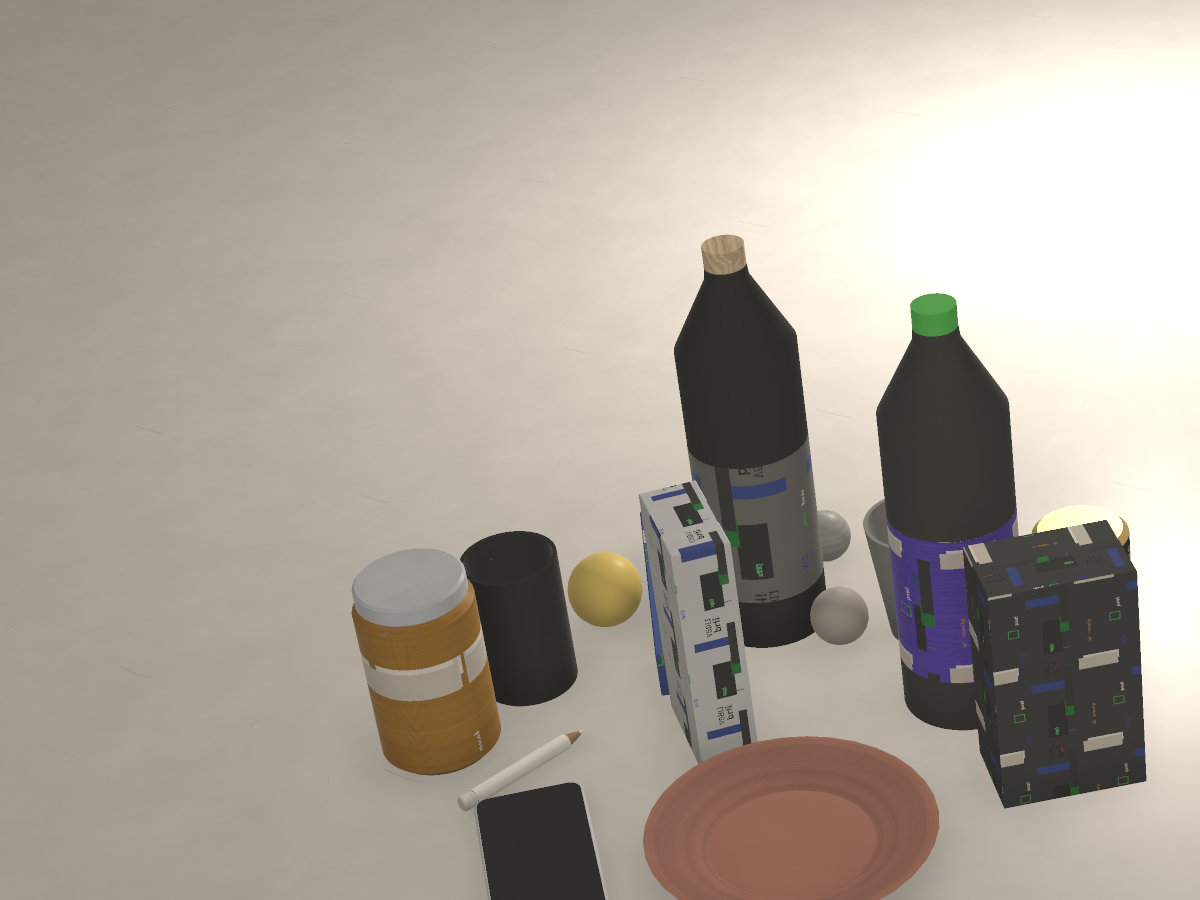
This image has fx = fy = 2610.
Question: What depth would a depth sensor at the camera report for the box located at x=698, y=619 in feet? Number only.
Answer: 5.7

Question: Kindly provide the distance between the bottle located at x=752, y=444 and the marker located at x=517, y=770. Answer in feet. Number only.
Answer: 0.9

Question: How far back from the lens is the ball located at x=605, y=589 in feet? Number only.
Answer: 6.4

